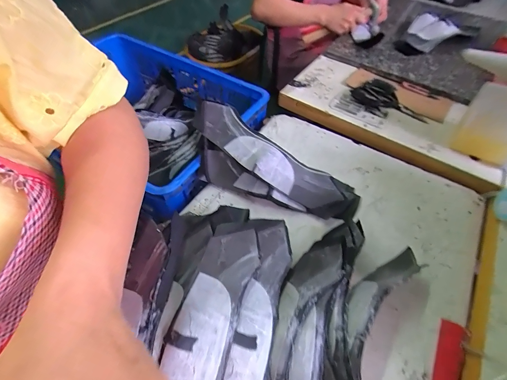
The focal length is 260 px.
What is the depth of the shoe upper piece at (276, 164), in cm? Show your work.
Edge pixels: (194, 114), (351, 219)
True size ≈ 38.7 cm
Apparent size = √((351 − 194)² + (219 − 114)²) = 189 px
Distance from the camera = focal length × true size ÷ apparent size = 260 × 38.7 ÷ 189 = 53.2 cm
